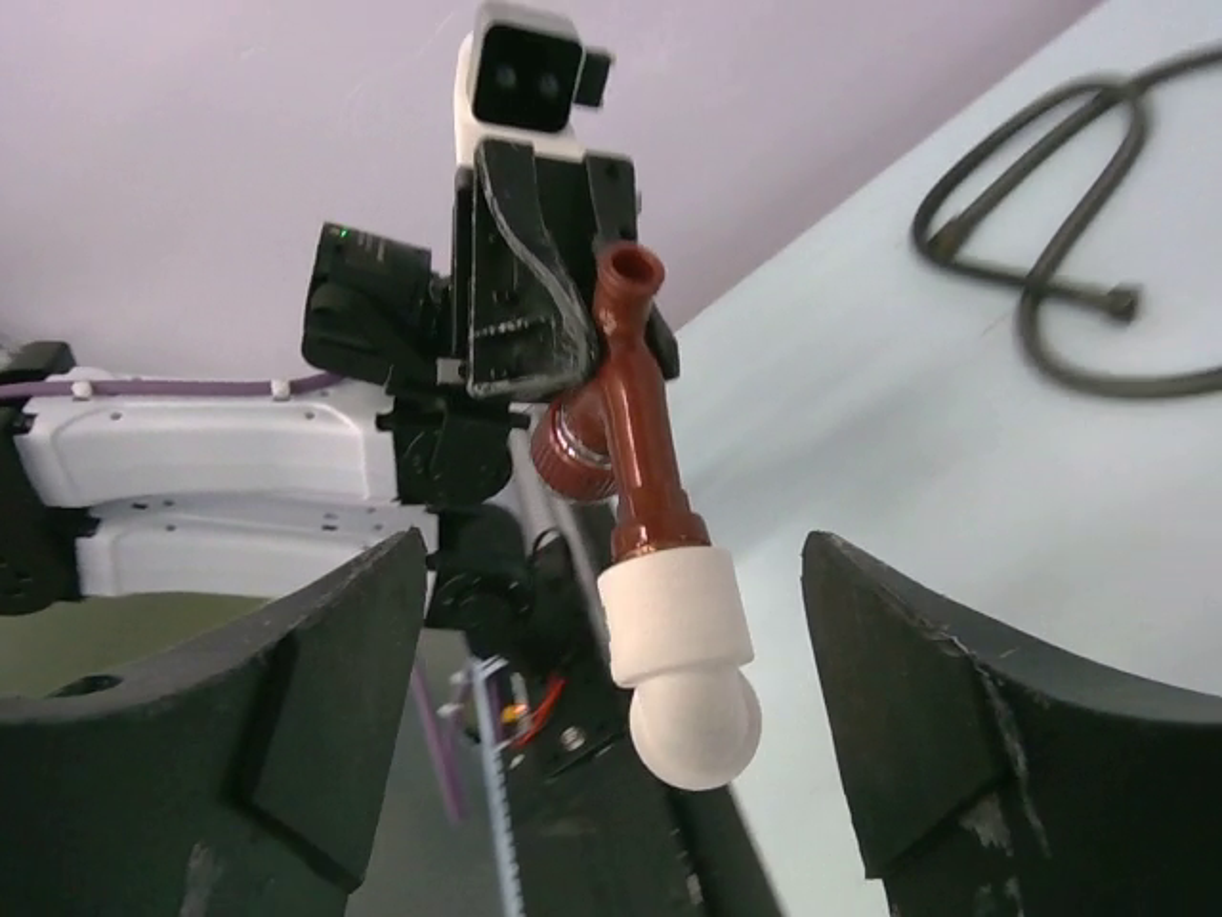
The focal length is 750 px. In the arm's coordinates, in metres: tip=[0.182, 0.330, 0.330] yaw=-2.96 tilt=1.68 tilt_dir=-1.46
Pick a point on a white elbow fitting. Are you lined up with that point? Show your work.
White elbow fitting: pixel (673, 602)
Going straight down, the gripper lands at: (752, 684)
Offset right in the image ≈ -0.008 m
Offset up in the image ≈ 0.015 m
Image right, in the arm's axes = (cos(yaw), sin(yaw)) = (cos(-2.96), sin(-2.96)) = (-0.984, -0.181)
Image up, in the arm's axes = (-sin(yaw), cos(yaw)) = (0.181, -0.984)
Move = offset right × image right + offset up × image up = -0.008 × (-0.984, -0.181) + 0.015 × (0.181, -0.984) = (0.011, -0.013) m
Target = tip + move = (0.182, 0.330) + (0.011, -0.013) = (0.193, 0.317) m
Distance to move = √(0.011² + (-0.013)²) = 0.017 m
Lined up (within 0.02 m)? 0.017 < 0.02, so yes
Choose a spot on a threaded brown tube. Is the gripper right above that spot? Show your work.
Threaded brown tube: pixel (617, 453)
Going straight down, the gripper lands at: (752, 684)
Offset right in the image ≈ -0.015 m
Offset up in the image ≈ 0.060 m
Image right, in the arm's axes = (cos(yaw), sin(yaw)) = (cos(-2.96), sin(-2.96)) = (-0.984, -0.181)
Image up, in the arm's axes = (-sin(yaw), cos(yaw)) = (0.181, -0.984)
Move = offset right × image right + offset up × image up = -0.015 × (-0.984, -0.181) + 0.060 × (0.181, -0.984) = (0.026, -0.056) m
Target = tip + move = (0.182, 0.330) + (0.026, -0.056) = (0.208, 0.274) m
Distance to move = √(0.026² + (-0.056)²) = 0.062 m
Lined up (within 0.02 m)? 0.062 ≥ 0.02, so no
